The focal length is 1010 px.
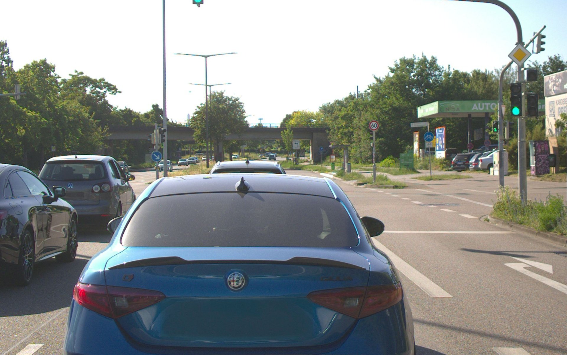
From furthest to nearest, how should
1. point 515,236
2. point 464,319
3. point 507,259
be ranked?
point 515,236, point 507,259, point 464,319

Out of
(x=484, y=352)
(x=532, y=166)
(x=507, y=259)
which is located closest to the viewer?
(x=484, y=352)

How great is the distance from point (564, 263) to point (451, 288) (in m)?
3.81

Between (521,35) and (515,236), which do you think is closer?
(515,236)

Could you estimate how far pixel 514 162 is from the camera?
6004cm

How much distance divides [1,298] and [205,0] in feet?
47.6

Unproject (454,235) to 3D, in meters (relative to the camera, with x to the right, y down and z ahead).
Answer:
(3.45, 1.22, 20.19)

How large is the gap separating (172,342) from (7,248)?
6620 mm

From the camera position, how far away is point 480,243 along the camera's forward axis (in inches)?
735

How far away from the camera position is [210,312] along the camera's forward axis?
4676 millimetres

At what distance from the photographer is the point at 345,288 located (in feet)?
15.5

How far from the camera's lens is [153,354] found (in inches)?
185

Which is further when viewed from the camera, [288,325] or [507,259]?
[507,259]

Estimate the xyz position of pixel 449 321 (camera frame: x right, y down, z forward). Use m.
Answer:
(1.60, 1.39, 9.64)

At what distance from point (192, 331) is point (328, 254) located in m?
0.75

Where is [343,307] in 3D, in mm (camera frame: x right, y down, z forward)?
(288, 620, 4727)

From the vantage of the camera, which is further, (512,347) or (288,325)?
(512,347)

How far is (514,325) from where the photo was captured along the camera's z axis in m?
9.47

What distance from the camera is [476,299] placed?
36.5ft

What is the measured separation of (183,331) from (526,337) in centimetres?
517

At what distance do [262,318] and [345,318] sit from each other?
0.39 meters

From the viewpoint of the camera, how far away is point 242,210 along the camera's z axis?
17.0 ft

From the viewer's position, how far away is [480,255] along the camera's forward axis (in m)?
16.4
